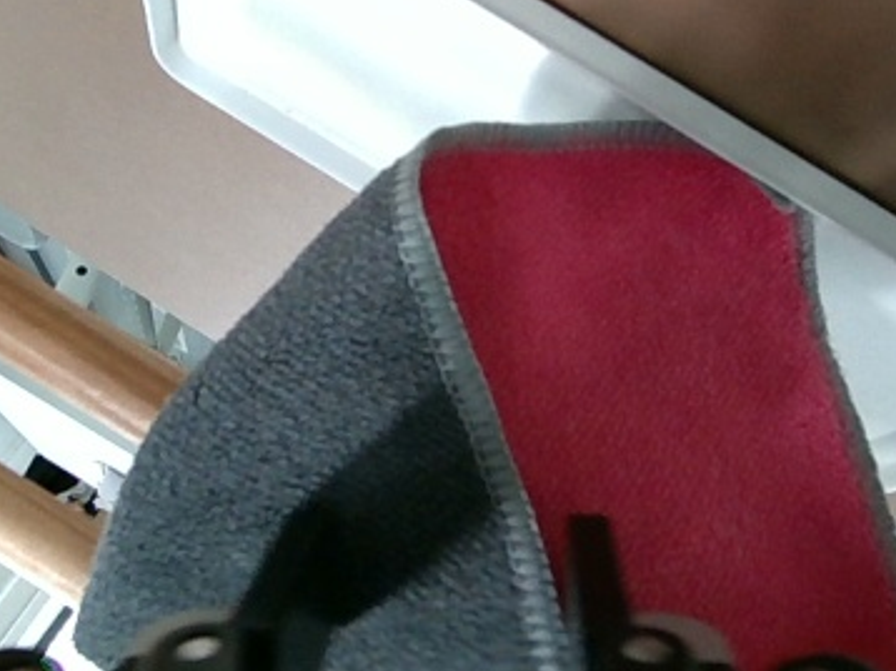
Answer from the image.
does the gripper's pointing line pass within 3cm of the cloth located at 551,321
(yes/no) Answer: no
